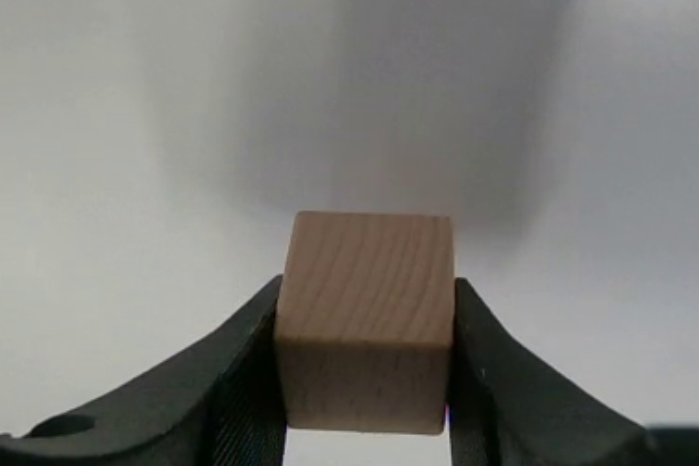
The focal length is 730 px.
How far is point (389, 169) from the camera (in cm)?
16.0
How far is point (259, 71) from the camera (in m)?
0.149
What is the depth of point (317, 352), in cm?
11.9
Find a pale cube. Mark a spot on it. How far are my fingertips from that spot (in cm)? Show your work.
Where the fingertips would meet: pixel (369, 292), depth ≈ 14.9 cm
Pale cube: pixel (365, 294), depth ≈ 12.3 cm
Ahead = object depth − fingertip depth = 12.3 − 14.9 = -2.6 cm
Right of the fingertips ≈ 0.0 cm
Down from the fingertips ≈ -0.3 cm
Straight-line distance = √(ahead² + right² + down²) = √((-2.6)² + 0.0² + (-0.3)²) = 2.6 cm
